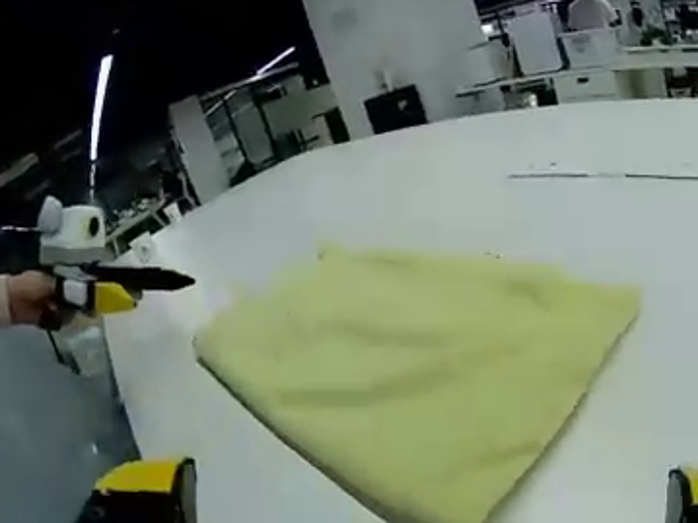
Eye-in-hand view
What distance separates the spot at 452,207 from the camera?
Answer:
Roughly 52.0 cm
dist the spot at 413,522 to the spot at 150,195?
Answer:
Roughly 622.4 cm
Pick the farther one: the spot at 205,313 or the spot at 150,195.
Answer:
The spot at 150,195
